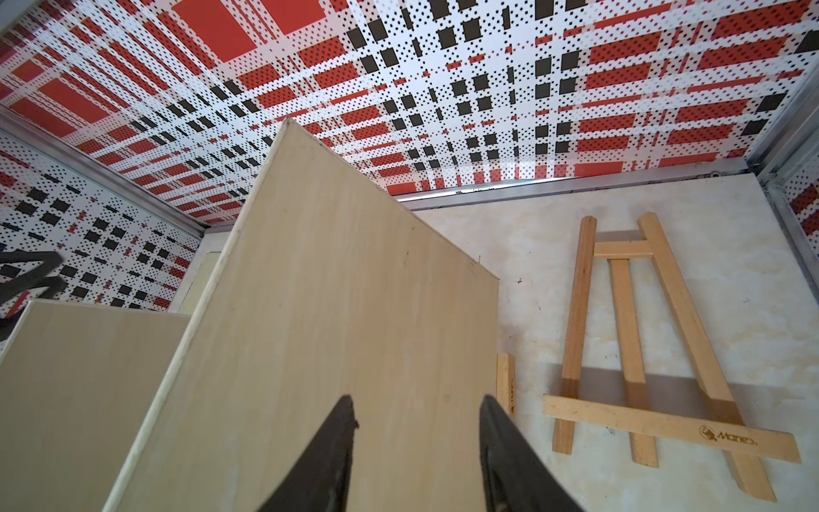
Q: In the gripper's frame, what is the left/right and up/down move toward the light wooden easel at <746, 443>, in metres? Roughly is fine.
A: Move 0.29 metres right and 0.16 metres down.
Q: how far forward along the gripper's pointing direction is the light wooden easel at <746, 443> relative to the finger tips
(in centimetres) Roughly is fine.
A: Around 9 centimetres forward.
